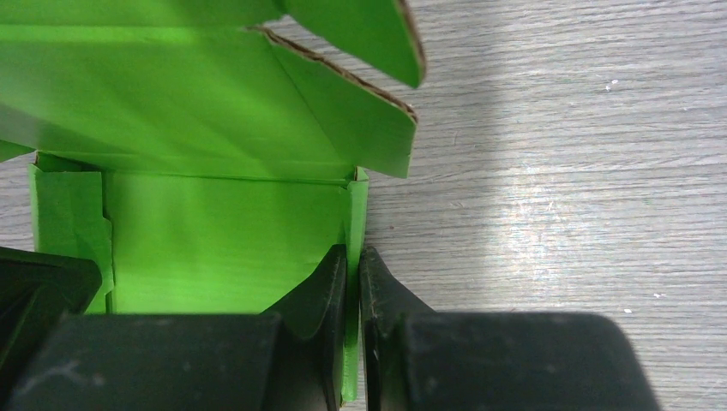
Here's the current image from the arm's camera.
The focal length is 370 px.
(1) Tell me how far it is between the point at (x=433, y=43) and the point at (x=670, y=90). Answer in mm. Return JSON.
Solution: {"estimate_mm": 86}
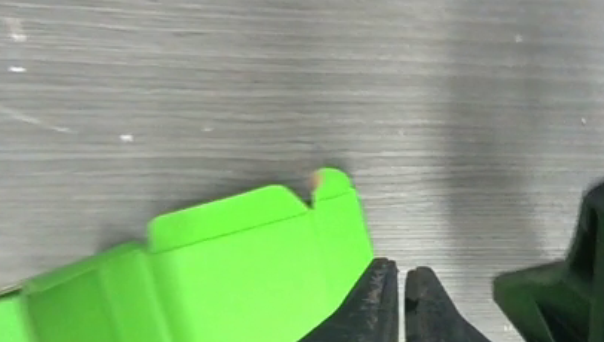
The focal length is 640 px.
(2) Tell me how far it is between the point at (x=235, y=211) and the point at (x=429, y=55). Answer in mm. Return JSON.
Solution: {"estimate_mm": 121}
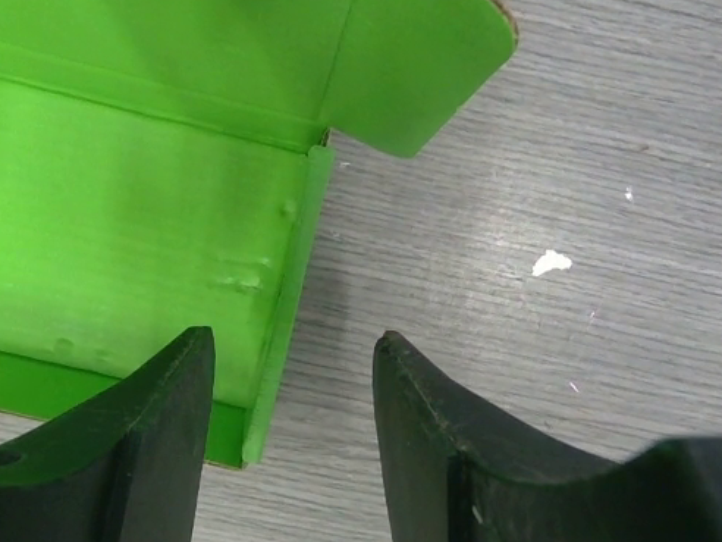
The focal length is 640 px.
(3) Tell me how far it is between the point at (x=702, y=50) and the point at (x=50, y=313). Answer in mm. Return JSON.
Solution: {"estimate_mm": 188}
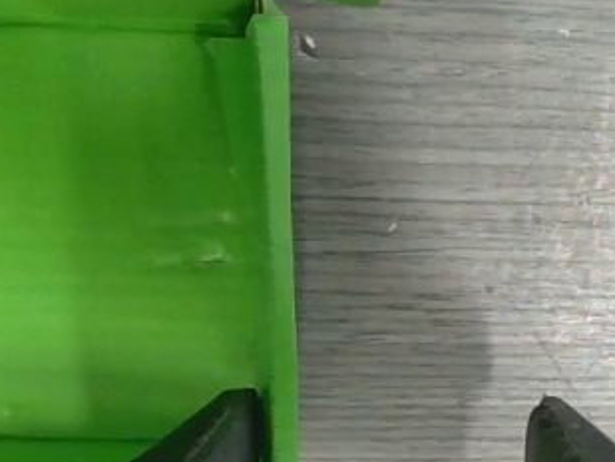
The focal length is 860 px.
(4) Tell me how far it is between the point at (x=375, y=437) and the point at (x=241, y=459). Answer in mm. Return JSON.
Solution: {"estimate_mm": 45}
